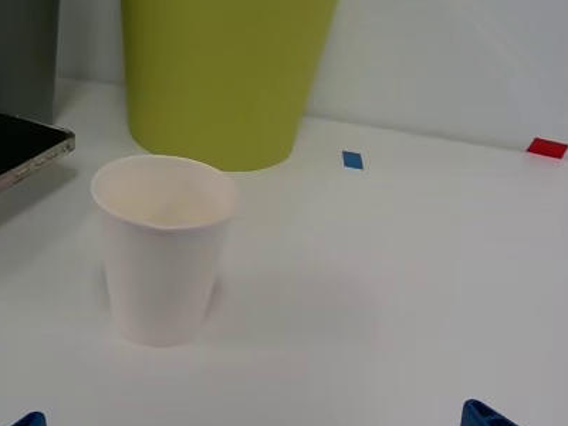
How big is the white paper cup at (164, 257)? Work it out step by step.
True size ≈ 10.1 cm
Endpoints: (164, 156), (164, 345)
Size in pixels = 345 − 156 = 189 px
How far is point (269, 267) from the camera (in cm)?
37.6
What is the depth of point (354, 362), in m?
0.31
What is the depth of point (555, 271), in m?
0.43
